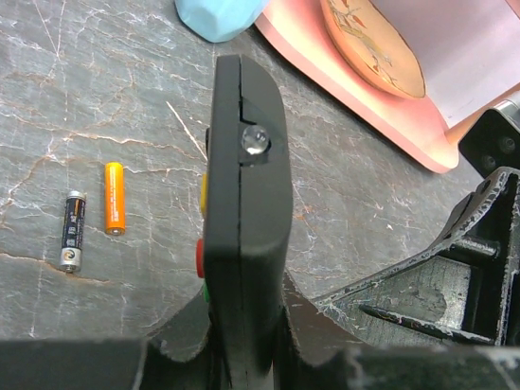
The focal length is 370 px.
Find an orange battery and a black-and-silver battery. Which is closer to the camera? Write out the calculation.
Orange battery: at (114, 169), depth ≈ 21.2 cm
Black-and-silver battery: at (71, 245), depth ≈ 18.0 cm
Depths: 18.0 < 21.2
Closer: black-and-silver battery
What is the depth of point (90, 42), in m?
0.256
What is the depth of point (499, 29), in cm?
57.7
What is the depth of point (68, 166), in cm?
20.7
